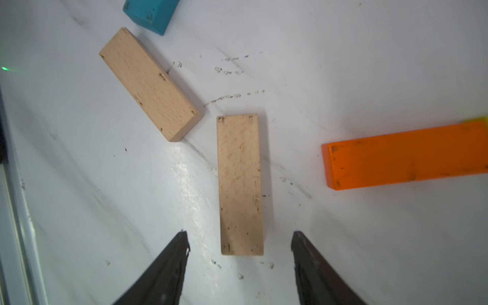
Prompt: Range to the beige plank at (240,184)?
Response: 4.6 inches

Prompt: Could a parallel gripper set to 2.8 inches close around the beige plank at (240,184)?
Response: Yes

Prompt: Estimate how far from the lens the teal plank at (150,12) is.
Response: 4.9 inches

